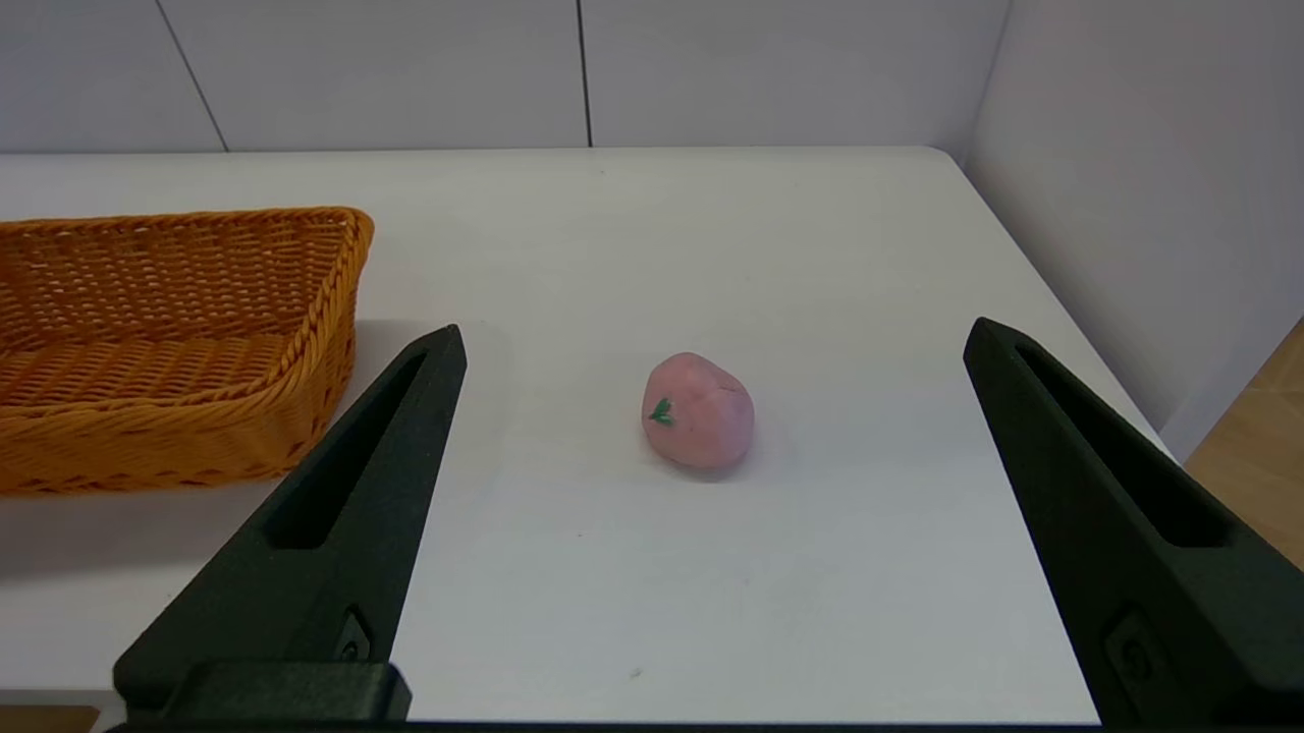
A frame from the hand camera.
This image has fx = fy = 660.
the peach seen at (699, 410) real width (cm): 5.8
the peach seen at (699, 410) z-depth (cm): 30.7
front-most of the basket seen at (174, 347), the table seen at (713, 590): table
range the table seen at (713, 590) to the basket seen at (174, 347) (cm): 36.9
